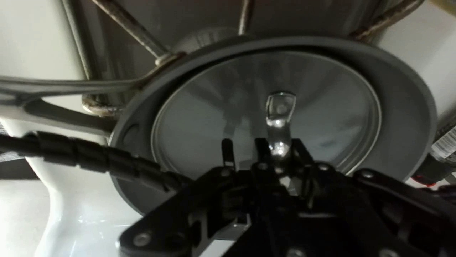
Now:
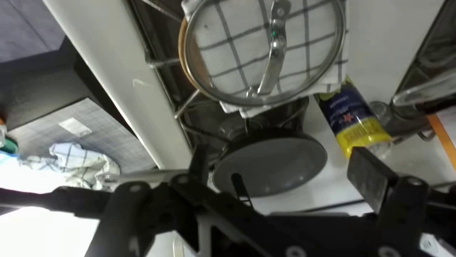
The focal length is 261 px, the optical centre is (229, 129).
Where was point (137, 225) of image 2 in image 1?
on the gripper
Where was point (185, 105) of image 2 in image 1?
out of view
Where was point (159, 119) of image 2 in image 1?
out of view
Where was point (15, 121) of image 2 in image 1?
out of view
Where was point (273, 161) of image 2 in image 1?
hidden
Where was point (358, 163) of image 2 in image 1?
on the gripper
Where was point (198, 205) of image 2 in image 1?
on the gripper
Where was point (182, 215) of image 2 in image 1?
on the gripper
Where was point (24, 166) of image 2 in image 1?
out of view
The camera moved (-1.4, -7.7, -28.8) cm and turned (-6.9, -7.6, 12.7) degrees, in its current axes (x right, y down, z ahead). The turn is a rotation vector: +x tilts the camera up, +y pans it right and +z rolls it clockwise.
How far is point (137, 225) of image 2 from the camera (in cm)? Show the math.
Same point in image 1: it moves with the camera, so can't triangulate
Depth by eye ≈ 9.0 cm
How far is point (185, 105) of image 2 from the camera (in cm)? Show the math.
Same point in image 1: out of view, so can't triangulate
Depth by eye ≈ 41.0 cm
